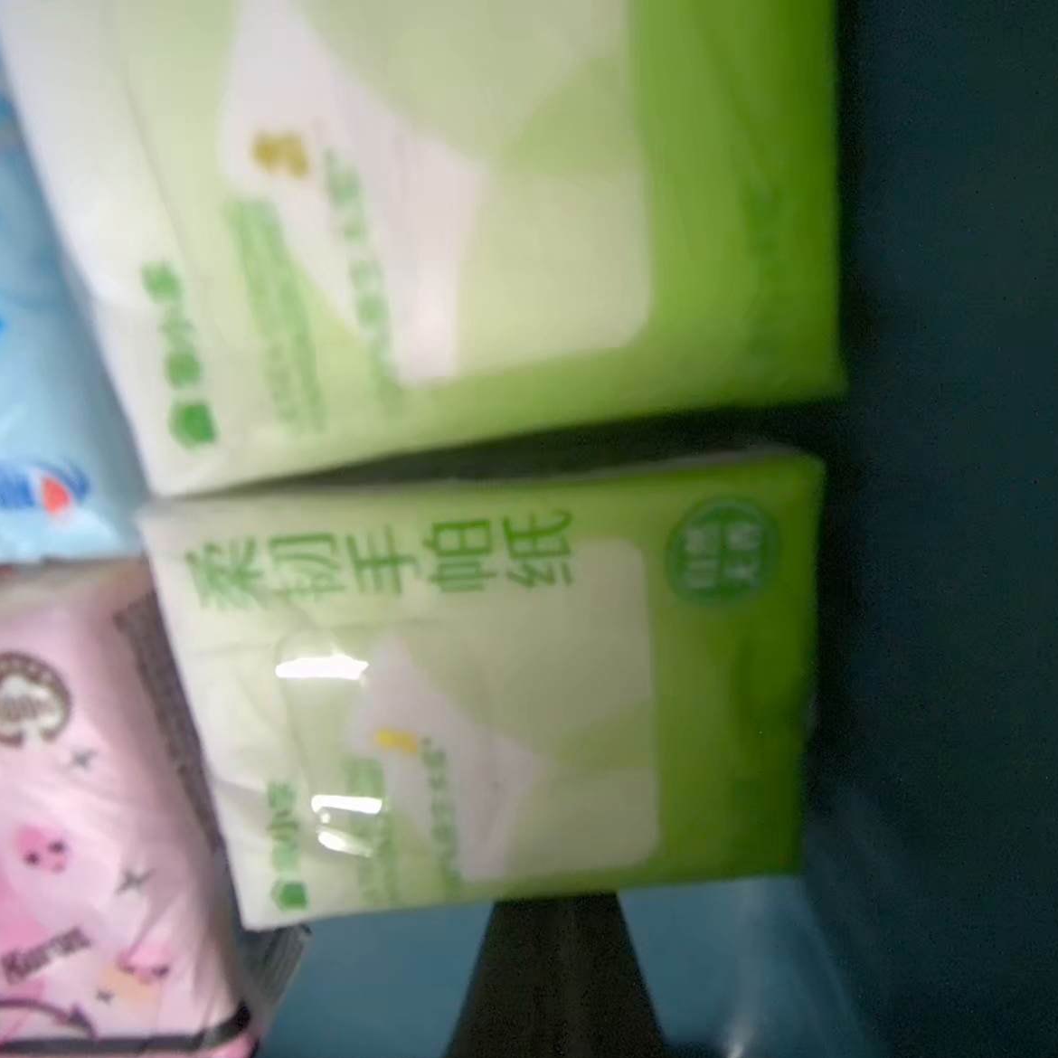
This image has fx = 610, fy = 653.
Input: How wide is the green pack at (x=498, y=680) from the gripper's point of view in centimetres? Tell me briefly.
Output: About 6.6 centimeters.
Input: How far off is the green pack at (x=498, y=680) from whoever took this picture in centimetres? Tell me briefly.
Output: 6.4 centimeters.
